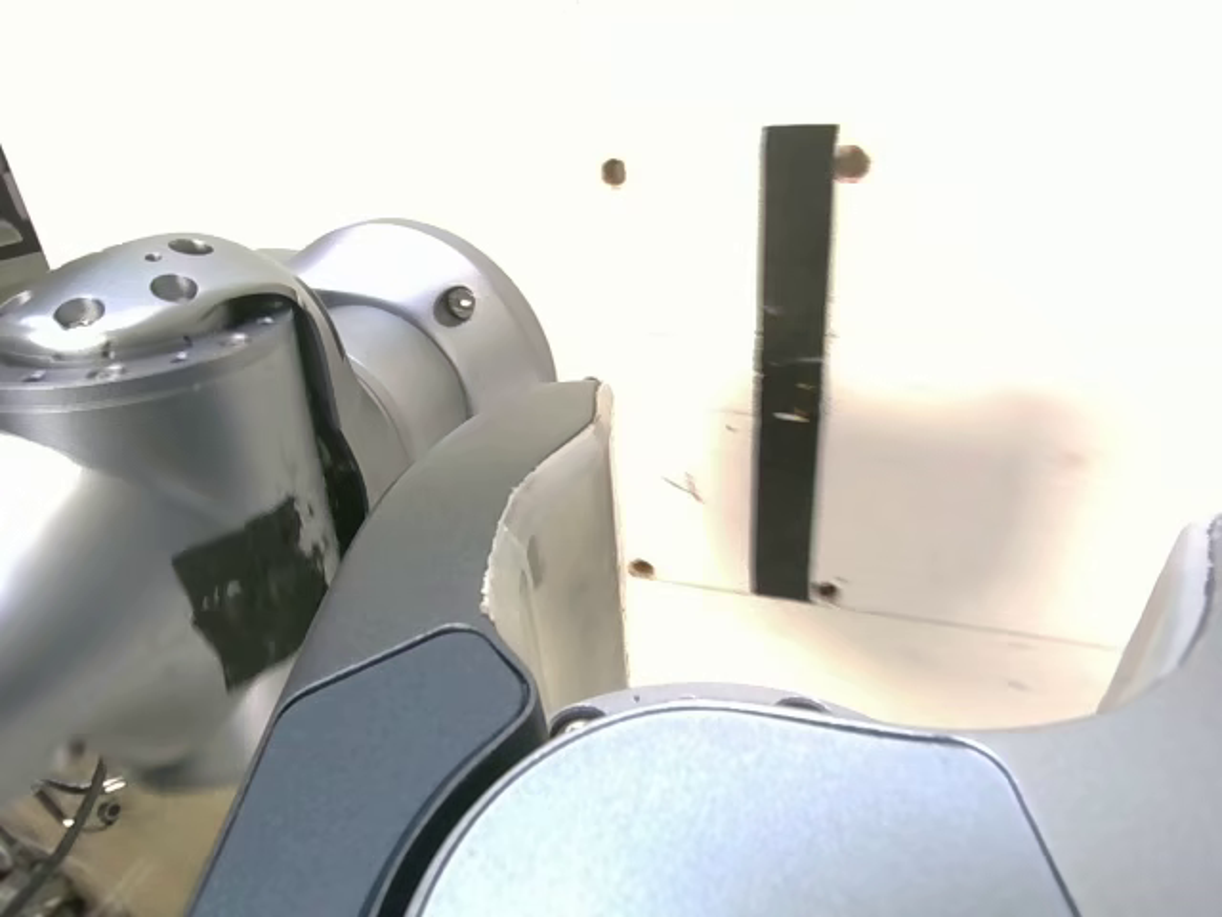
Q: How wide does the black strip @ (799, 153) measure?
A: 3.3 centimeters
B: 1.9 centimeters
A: B
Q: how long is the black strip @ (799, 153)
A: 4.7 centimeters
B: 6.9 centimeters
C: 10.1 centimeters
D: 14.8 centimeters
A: D
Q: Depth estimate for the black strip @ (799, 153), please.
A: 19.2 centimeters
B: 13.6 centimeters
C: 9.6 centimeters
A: A
